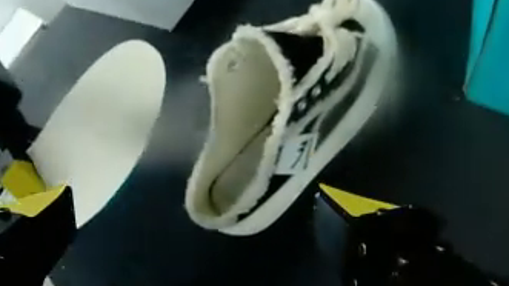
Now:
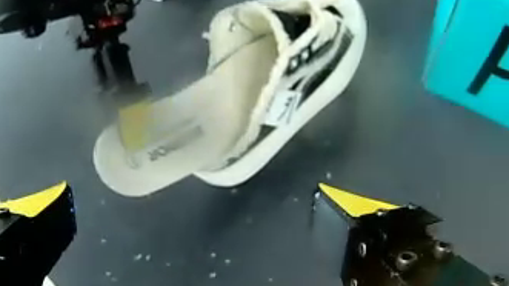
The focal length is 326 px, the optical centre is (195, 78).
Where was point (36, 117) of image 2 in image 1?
hidden
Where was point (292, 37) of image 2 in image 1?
[299, 75]
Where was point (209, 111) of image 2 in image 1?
[214, 168]
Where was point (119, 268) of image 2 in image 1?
out of view
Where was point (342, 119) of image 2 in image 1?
[372, 150]
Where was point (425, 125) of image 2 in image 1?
[469, 146]
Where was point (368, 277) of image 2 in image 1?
on the gripper
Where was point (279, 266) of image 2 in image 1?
out of view
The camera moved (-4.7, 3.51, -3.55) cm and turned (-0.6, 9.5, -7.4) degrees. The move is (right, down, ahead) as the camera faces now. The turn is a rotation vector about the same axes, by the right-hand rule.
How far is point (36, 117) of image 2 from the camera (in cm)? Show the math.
In image 1: hidden, so can't triangulate
Estimated depth ≈ 43.2 cm
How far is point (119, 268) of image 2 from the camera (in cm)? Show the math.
In image 1: out of view, so can't triangulate
Estimated depth ≈ 28.0 cm
